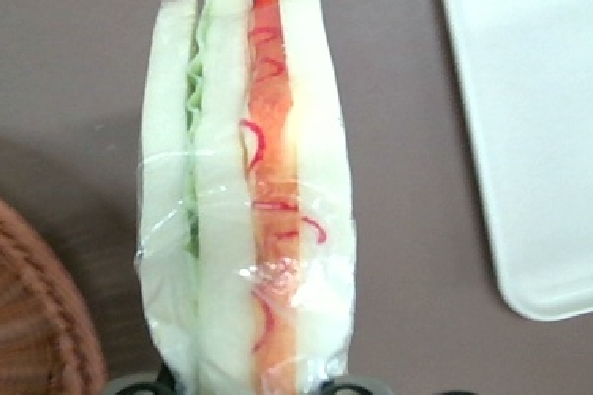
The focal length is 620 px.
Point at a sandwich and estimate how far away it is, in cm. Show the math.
Pixel: (245, 221)
Endpoints: (138, 244), (355, 244)
Size in pixels = 355 - 138 = 217 px
Physical size ≈ 4.6 cm
Distance = focal length · physical size / size in pixels = 620 · 4.6 / 217 = 13.1 cm
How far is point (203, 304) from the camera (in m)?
0.120
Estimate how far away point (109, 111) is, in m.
0.369
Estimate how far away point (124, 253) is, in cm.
37.8
